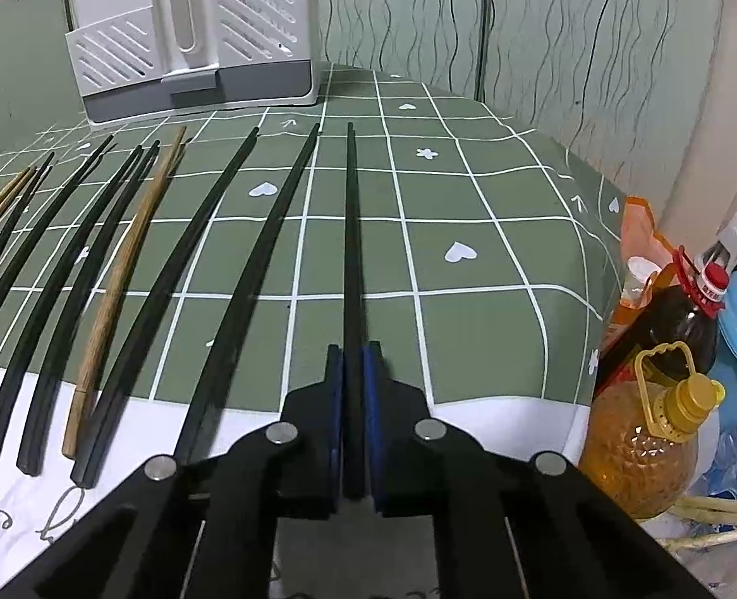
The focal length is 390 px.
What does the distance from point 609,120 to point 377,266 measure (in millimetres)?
608

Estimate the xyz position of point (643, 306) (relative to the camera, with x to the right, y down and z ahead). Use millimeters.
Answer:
(363, 18, 418)

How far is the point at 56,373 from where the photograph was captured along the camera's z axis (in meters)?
0.116

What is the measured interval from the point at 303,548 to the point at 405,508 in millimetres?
39

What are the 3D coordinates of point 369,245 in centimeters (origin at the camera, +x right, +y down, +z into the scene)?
(0.0, -2.4, 17.4)

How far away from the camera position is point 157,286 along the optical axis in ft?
0.494

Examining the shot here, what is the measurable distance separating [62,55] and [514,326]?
1035mm

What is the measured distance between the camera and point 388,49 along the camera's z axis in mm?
537

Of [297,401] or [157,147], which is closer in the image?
[297,401]

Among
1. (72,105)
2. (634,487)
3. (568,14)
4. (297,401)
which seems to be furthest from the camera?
(72,105)

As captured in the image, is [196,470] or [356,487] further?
[356,487]

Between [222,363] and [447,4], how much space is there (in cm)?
60.1

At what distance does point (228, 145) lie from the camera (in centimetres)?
24.1

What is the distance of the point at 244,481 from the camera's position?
65mm

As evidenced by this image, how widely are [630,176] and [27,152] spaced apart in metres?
0.910

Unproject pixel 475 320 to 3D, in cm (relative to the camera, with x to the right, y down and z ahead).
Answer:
(4.1, 0.8, 14.5)

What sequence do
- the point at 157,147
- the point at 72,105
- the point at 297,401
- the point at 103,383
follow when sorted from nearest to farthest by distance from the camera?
the point at 297,401, the point at 103,383, the point at 157,147, the point at 72,105

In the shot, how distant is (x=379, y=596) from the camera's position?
8.1 cm

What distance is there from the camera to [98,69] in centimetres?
24.7

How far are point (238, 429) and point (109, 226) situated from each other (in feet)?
0.466

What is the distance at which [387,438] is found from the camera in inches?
3.24

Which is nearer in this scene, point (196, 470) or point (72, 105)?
point (196, 470)

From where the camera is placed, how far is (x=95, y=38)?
223 mm
